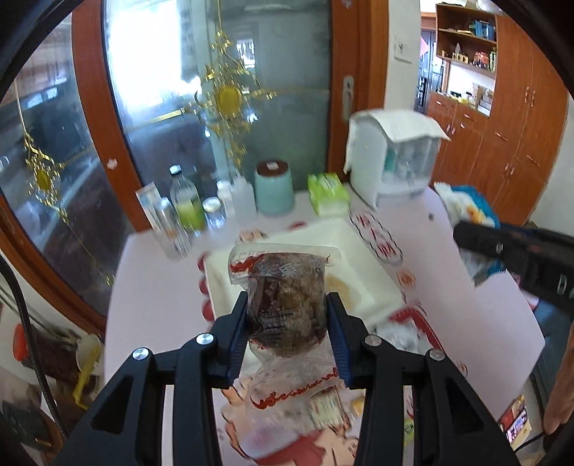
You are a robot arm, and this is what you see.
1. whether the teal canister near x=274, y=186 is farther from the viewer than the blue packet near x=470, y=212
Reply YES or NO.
YES
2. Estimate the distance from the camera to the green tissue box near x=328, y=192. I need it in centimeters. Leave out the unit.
59.7
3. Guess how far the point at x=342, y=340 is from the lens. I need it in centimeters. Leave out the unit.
8.1
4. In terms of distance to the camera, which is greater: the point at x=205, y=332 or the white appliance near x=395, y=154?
white appliance near x=395, y=154
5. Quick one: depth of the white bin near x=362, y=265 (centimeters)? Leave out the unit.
45.2
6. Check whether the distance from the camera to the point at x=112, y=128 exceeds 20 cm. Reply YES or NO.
YES
